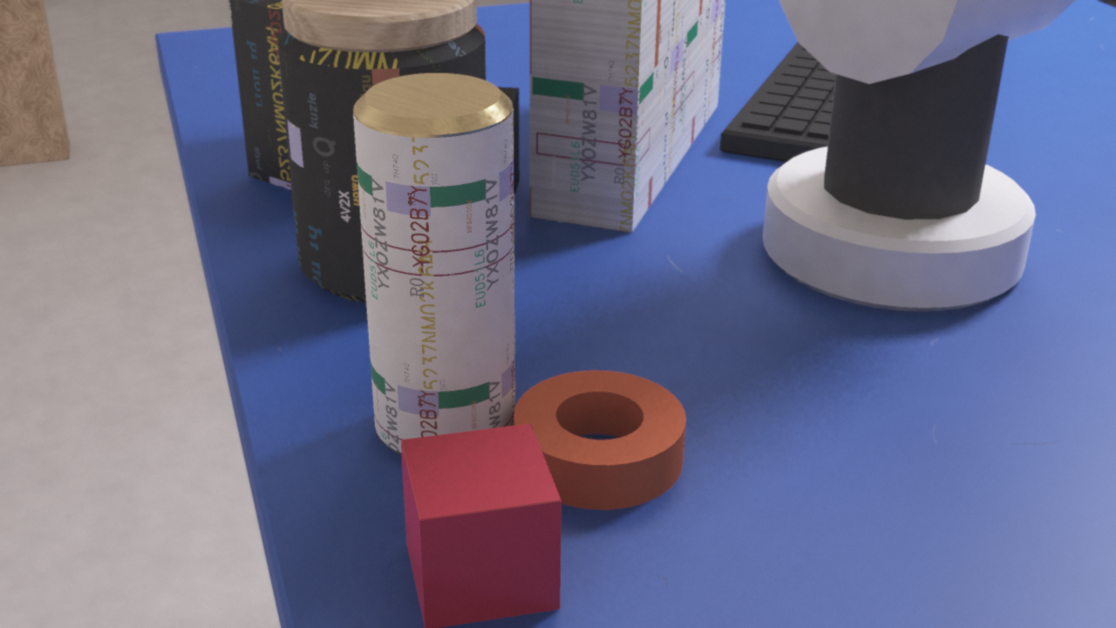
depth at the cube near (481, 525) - 38.8 cm.
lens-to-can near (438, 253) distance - 43.3 cm.
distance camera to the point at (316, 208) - 56.8 cm.
